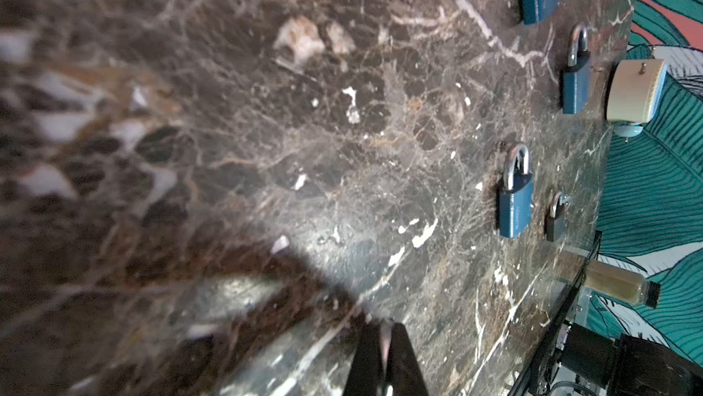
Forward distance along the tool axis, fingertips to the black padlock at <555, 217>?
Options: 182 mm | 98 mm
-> 182 mm
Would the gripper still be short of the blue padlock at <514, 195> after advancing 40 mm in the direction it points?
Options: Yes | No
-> Yes
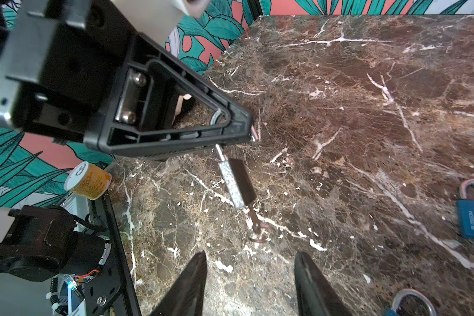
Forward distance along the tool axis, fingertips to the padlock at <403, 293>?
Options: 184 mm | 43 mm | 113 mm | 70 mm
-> 43 mm
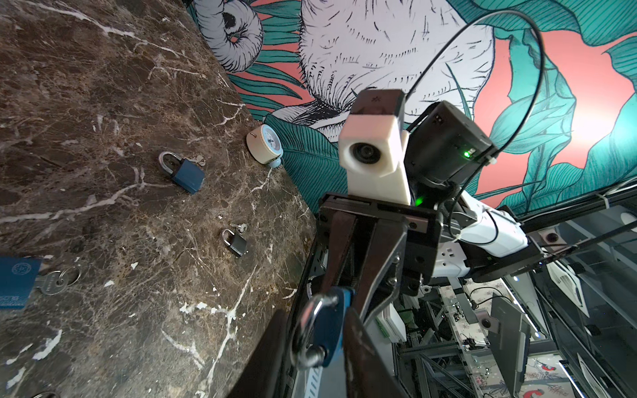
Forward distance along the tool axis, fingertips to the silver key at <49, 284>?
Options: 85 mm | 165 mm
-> 85 mm
